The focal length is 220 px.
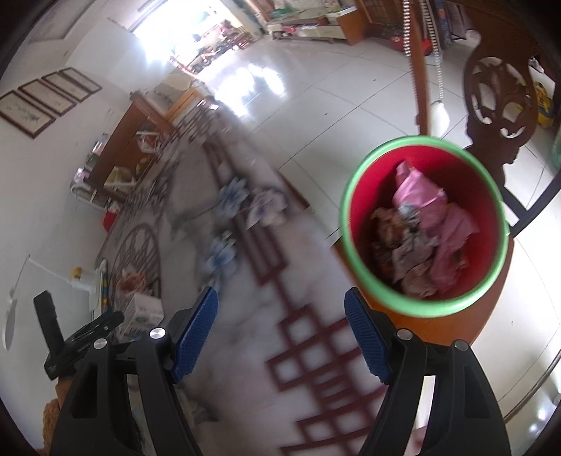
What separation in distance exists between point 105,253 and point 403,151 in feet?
3.33

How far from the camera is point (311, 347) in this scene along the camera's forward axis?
173 millimetres

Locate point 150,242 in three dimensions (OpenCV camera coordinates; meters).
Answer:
(-0.285, 0.013, 0.410)

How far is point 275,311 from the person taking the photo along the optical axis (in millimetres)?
205

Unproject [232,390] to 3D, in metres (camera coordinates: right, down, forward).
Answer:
(-0.055, 0.177, 0.197)

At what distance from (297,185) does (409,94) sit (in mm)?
1006

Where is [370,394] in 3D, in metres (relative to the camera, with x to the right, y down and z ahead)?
(0.073, 0.129, 0.130)

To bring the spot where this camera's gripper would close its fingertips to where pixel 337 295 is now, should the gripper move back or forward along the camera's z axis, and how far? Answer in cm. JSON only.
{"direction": "forward", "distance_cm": 5.6}

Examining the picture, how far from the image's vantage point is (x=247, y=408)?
181mm

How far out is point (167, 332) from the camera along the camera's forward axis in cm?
7.3

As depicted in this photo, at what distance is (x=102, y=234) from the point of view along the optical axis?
2.994 ft

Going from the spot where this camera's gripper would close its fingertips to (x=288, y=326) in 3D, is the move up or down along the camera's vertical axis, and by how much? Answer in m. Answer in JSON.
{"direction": "down", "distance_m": 0.049}

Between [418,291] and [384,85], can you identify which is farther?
[384,85]

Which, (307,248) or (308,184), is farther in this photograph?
(308,184)

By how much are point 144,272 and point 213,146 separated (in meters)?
0.30

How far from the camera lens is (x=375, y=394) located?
0.421 ft

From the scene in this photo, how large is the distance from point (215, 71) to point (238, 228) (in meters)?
4.71

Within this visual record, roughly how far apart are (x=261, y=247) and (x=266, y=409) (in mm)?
181

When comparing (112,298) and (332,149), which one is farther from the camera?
(332,149)

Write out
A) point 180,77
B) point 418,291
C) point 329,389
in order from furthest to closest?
point 180,77 → point 418,291 → point 329,389

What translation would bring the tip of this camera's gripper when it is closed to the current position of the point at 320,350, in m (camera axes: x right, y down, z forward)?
(0.033, 0.063, 0.038)

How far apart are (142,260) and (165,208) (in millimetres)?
129

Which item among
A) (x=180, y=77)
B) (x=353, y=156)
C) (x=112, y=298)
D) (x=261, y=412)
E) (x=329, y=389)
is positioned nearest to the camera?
(x=329, y=389)

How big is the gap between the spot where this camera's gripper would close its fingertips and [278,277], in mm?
87

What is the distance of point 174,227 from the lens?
0.37m

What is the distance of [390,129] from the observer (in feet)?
3.33

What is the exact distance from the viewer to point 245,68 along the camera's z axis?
2.50 m
